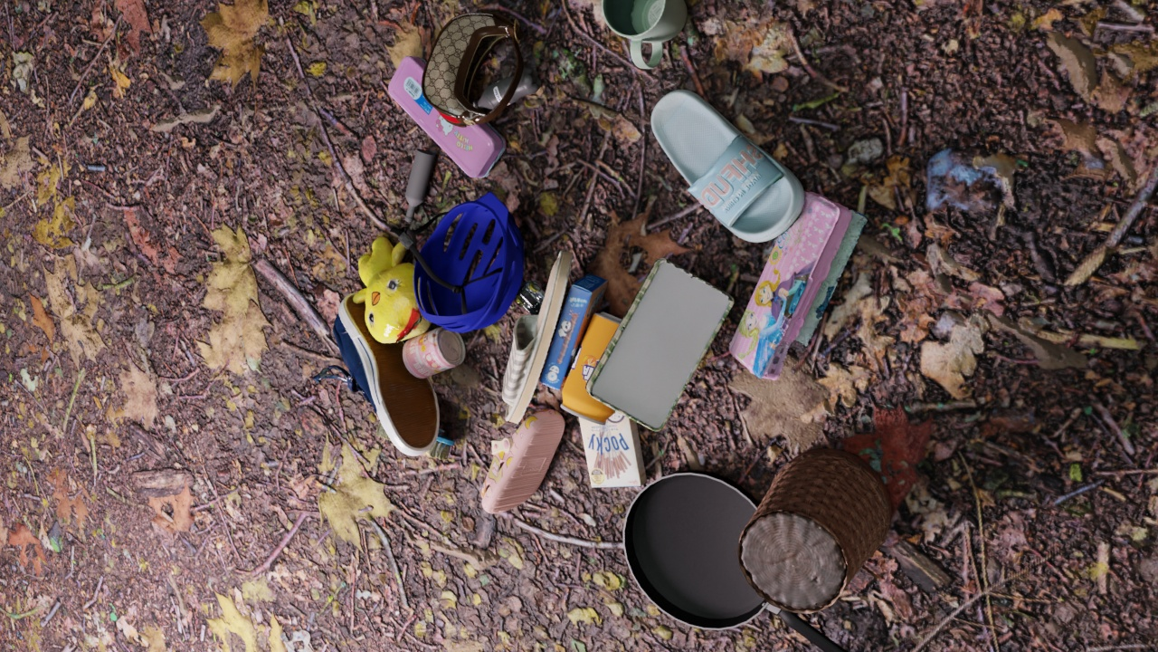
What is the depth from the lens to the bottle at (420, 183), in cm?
128.6
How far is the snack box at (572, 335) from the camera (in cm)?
116.2
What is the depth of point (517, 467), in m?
1.21
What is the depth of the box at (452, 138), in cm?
123.9
